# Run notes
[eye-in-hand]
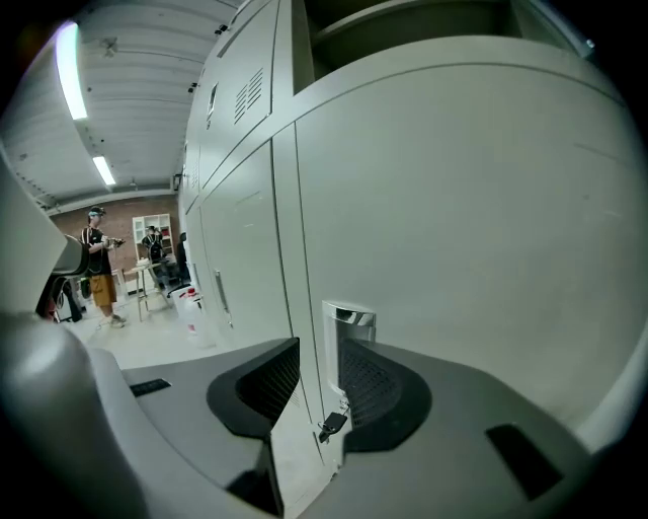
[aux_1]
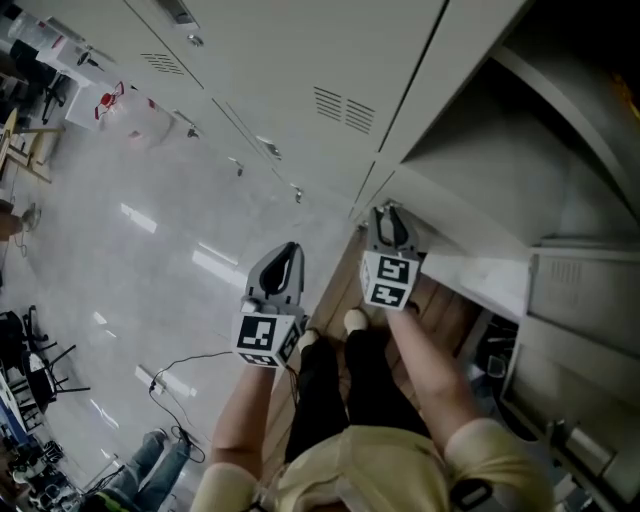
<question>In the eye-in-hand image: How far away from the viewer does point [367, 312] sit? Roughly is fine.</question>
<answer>10 centimetres</answer>
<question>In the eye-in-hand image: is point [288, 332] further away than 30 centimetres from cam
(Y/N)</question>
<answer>N</answer>
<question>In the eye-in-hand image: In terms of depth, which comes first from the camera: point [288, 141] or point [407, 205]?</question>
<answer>Point [407, 205]</answer>
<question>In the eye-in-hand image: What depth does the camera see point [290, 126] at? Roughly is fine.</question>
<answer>10 centimetres</answer>
